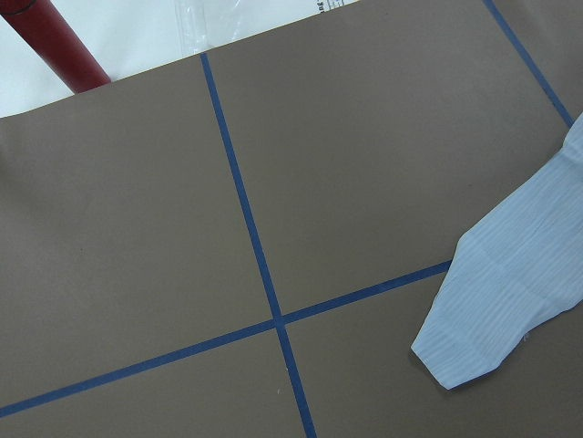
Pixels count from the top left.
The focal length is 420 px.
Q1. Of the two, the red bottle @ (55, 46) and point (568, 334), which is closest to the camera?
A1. point (568, 334)

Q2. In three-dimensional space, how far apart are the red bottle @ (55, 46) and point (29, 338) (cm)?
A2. ~41.9cm

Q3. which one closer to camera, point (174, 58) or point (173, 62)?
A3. point (173, 62)

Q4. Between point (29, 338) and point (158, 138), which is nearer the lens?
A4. point (29, 338)

